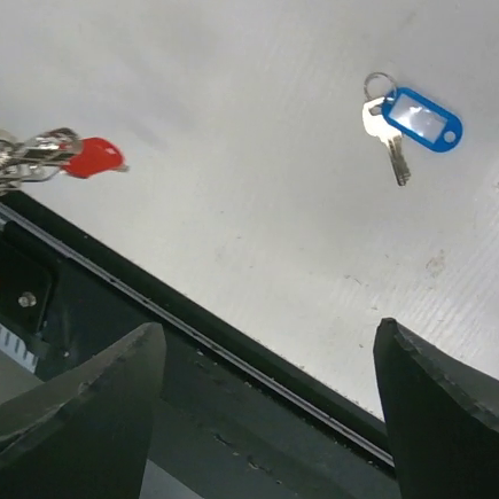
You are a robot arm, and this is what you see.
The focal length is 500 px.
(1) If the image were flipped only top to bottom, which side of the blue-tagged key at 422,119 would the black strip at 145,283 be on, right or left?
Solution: left
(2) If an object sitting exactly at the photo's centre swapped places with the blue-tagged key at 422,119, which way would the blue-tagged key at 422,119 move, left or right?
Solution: left
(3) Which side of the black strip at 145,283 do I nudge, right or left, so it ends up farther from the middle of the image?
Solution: right
